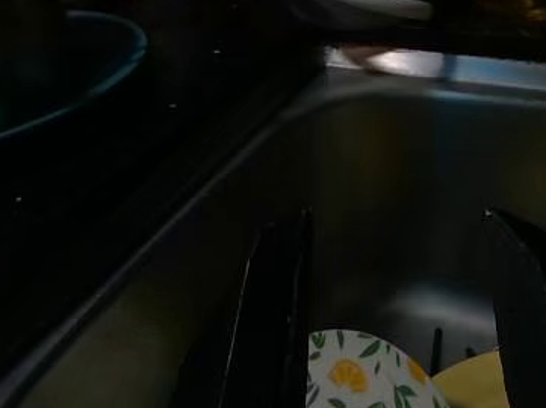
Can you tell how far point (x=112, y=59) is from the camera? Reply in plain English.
Close to 36.0 cm.
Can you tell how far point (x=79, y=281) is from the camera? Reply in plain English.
Close to 26.4 cm.
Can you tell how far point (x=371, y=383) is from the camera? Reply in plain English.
Close to 27.7 cm.
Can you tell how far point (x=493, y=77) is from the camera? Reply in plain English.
Close to 37.8 cm.
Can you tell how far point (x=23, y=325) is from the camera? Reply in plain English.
Close to 24.4 cm.
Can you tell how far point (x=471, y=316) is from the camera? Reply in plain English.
Close to 44.7 cm.
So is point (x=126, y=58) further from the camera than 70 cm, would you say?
Nope
